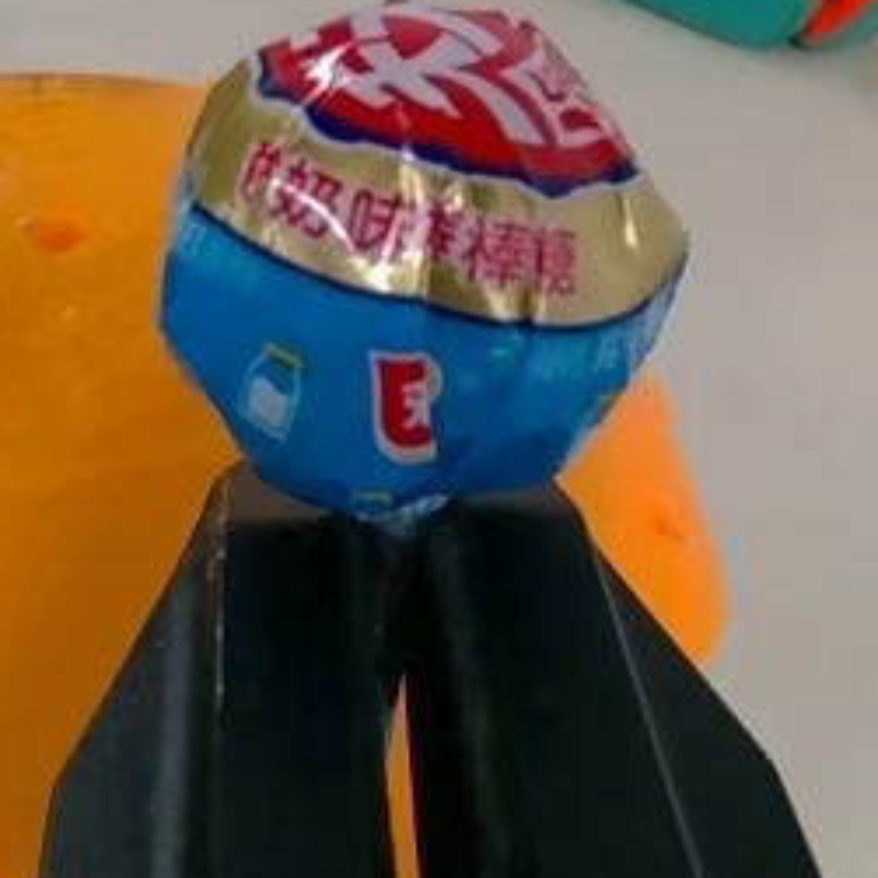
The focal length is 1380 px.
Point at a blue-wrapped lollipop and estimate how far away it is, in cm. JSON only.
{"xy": [425, 271], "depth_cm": 7.1}
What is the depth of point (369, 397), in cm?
7.3
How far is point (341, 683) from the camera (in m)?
0.07
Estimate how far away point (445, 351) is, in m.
0.07
